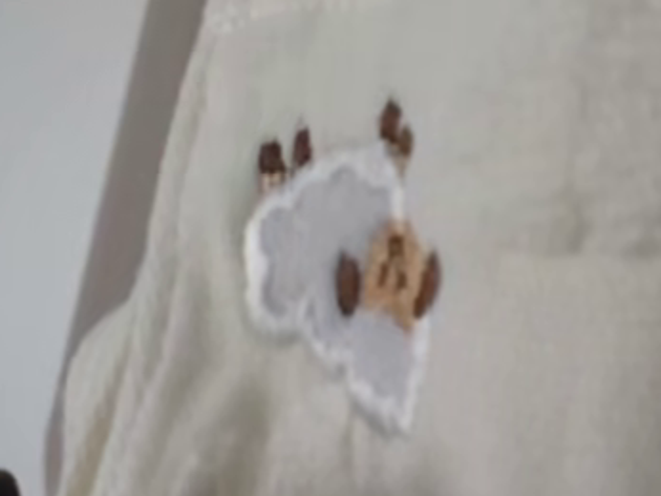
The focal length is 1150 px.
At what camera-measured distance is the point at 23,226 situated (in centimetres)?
32.7

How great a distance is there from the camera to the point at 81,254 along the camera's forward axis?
1.005ft

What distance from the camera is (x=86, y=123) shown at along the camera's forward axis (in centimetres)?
30.8

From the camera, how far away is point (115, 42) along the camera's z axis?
30.1 centimetres

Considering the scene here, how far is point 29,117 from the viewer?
32.8cm

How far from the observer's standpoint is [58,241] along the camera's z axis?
1.029 feet

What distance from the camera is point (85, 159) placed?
0.307 metres

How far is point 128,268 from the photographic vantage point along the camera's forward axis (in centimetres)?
29.2

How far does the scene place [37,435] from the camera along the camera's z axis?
12.33 inches
